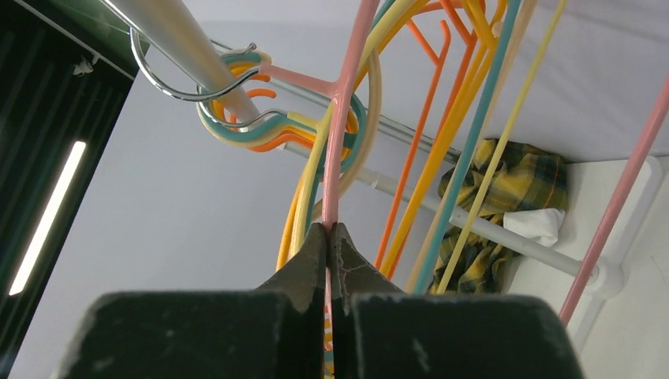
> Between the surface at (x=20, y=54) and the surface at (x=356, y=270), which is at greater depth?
surface at (x=20, y=54)
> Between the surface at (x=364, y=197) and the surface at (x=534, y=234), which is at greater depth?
surface at (x=364, y=197)
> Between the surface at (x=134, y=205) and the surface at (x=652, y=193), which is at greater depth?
surface at (x=134, y=205)
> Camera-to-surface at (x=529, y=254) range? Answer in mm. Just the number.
480
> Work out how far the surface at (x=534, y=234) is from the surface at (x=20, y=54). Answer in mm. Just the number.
2506
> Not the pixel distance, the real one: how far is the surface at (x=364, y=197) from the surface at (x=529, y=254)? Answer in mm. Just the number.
455
